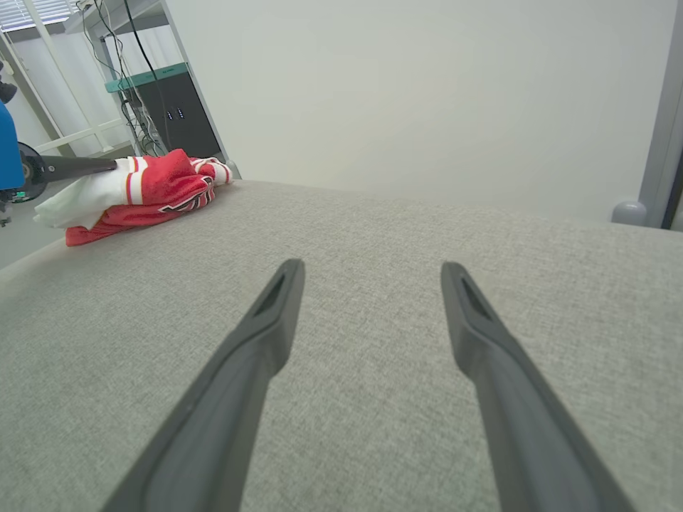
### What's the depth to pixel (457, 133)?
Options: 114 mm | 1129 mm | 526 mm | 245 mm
526 mm

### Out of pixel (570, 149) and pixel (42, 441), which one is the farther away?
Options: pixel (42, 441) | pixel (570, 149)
pixel (570, 149)

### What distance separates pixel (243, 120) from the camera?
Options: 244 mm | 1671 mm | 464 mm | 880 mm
880 mm

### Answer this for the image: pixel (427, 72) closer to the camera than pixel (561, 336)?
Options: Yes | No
No

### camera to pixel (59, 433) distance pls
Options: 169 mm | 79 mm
169 mm

